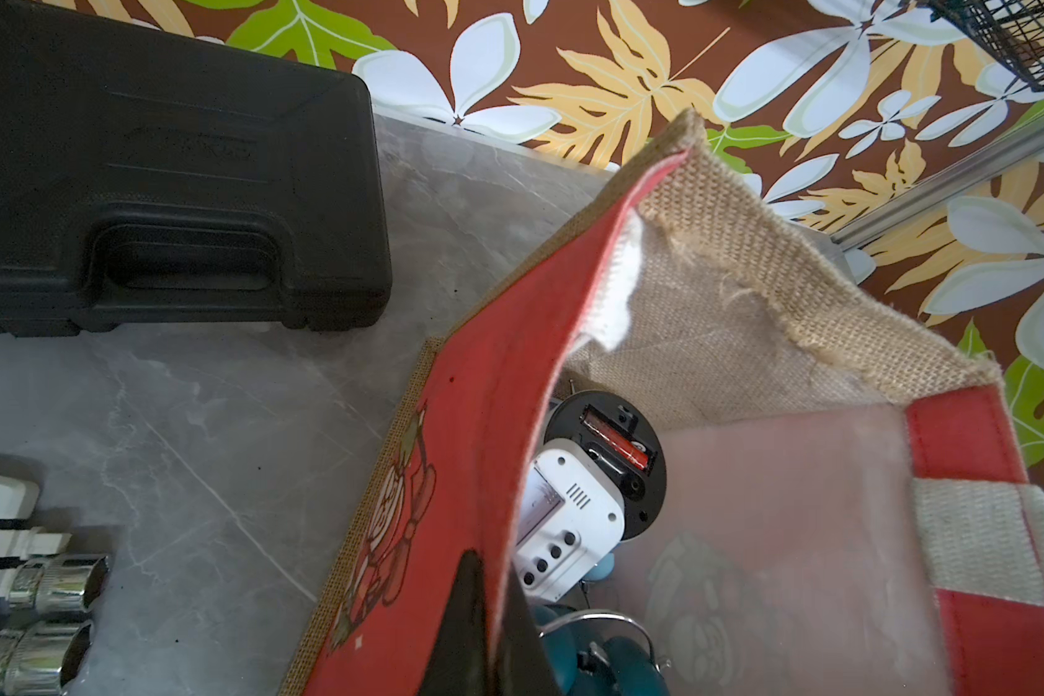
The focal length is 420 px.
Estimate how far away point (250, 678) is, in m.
0.233
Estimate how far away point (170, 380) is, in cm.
26.7
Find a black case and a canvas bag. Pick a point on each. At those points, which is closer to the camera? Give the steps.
Black case: pixel (148, 173), depth ≈ 24.2 cm
Canvas bag: pixel (901, 600), depth ≈ 17.4 cm
Depths: 17.4 < 24.2
Closer to the camera: canvas bag
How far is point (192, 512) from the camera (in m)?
0.248
